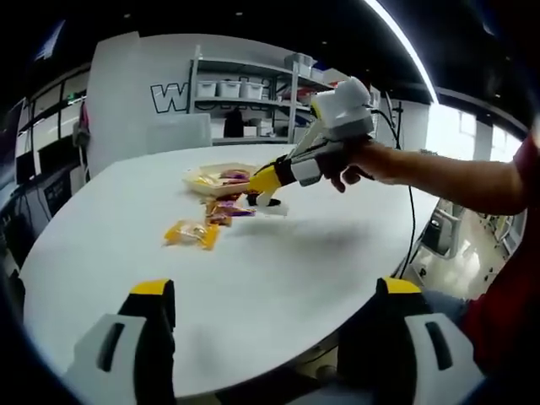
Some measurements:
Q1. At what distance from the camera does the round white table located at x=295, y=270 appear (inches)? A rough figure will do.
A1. 8 in

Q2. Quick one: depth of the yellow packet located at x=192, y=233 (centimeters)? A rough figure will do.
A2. 22 cm

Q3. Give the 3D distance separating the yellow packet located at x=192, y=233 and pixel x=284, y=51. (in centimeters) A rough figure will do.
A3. 363 cm

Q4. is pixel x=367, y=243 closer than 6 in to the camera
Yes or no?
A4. no

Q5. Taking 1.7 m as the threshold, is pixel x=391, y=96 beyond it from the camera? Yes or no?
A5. yes

